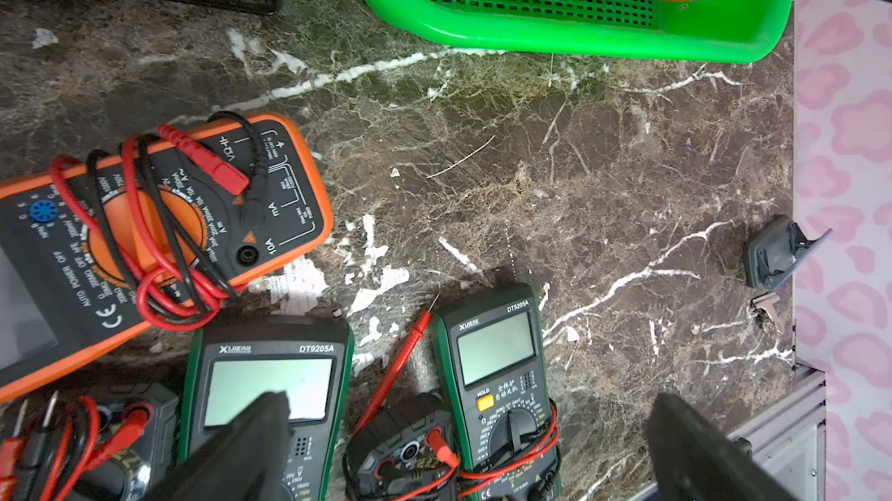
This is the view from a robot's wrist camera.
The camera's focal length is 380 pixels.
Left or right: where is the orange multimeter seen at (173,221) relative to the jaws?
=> Left.
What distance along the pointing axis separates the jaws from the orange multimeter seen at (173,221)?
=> 0.091m.
